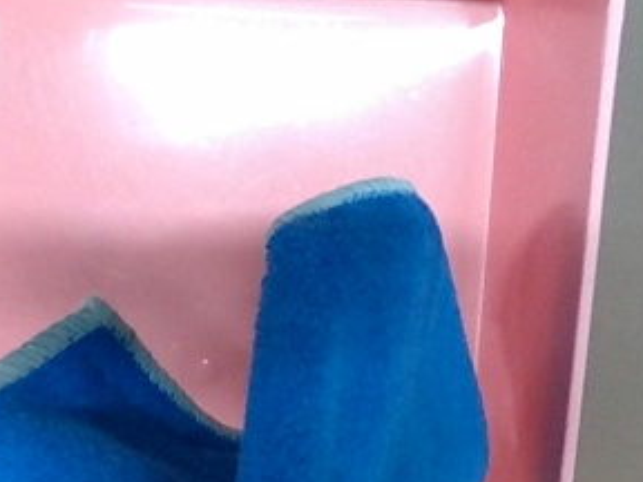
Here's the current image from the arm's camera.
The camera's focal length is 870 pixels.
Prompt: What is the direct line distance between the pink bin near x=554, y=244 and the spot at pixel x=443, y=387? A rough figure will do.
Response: Around 10 cm, point to point.

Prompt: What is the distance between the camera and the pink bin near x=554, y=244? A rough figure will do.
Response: I'd estimate 27 cm.

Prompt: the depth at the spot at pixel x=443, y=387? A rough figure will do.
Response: About 19 cm.

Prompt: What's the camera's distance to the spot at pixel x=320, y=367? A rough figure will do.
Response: Roughly 15 cm from the viewpoint.

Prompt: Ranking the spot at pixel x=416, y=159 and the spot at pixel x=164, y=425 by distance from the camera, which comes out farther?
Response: the spot at pixel x=416, y=159

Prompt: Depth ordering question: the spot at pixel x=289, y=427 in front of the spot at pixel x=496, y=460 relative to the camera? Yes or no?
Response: Yes

